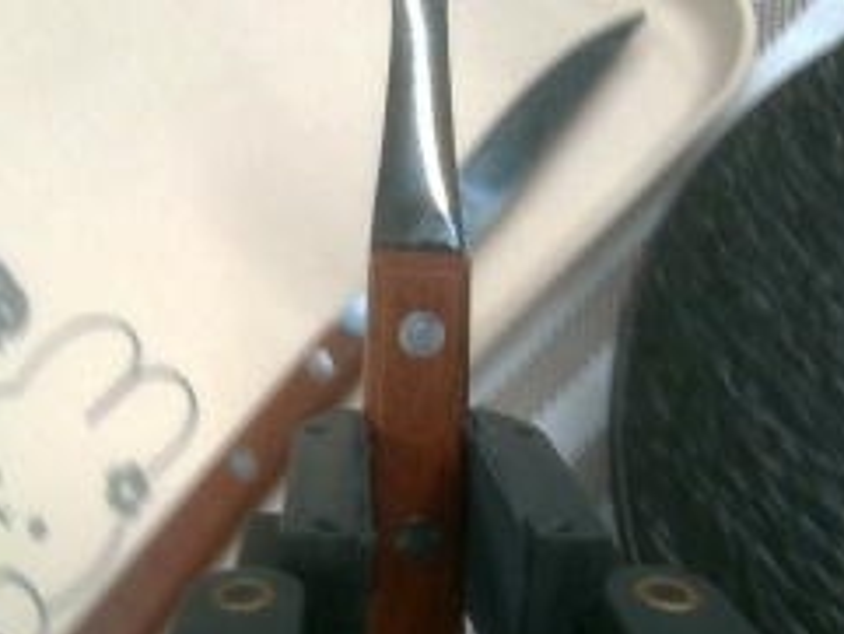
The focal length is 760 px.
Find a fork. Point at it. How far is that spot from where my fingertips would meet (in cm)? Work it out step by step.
Where the fingertips would meet: pixel (405, 464), depth ≈ 11.2 cm
Fork: pixel (411, 401), depth ≈ 9.2 cm
Forward = object depth - fingertip depth = 9.2 - 11.2 = -2.0 cm
Right of the fingertips ≈ -0.1 cm
Down from the fingertips ≈ -0.9 cm
Distance = sqrt(forward^2 + right^2 + down^2) = sqrt((-2.0)^2 + (-0.1)^2 + (-0.9)^2) = 2.2 cm
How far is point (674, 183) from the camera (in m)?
0.174
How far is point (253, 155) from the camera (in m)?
0.201
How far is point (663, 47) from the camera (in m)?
0.187
